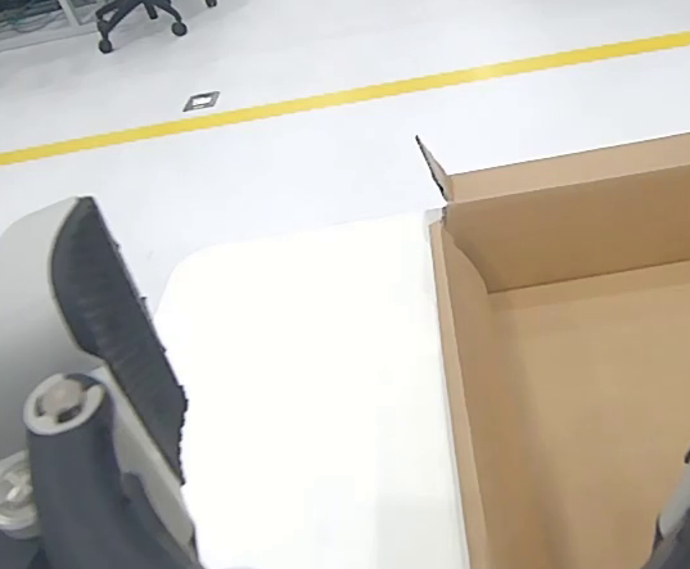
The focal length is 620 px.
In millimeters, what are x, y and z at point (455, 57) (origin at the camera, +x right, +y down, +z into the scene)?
(397, -824, 2142)

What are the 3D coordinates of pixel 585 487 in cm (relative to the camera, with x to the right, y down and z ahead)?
(11.7, 9.9, 29.5)

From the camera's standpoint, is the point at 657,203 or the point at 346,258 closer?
the point at 657,203

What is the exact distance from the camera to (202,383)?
423 mm

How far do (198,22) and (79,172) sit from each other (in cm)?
120.1

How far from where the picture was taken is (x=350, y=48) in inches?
94.24

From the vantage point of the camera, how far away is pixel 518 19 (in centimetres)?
223.9

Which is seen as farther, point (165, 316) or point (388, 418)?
point (165, 316)

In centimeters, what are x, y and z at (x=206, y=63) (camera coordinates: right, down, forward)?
(-58.9, -93.3, 259.3)

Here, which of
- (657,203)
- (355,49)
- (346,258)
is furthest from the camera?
(355,49)

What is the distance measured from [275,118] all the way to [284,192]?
0.431 metres

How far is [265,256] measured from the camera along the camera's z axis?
495mm

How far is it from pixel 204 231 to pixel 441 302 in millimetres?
1537

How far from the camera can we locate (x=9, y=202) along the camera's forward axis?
215.5 centimetres

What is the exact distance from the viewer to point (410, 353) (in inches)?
15.83

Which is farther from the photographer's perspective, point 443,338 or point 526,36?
point 526,36

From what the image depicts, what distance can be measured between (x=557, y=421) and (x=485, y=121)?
1.642 m

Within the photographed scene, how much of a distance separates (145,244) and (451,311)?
1.627m

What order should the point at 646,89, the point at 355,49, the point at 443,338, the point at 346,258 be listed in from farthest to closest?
the point at 355,49
the point at 646,89
the point at 346,258
the point at 443,338

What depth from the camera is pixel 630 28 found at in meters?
2.012

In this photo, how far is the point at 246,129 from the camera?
83.43 inches

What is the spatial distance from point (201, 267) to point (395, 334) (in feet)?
0.589

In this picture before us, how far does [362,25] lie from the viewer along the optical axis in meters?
2.523
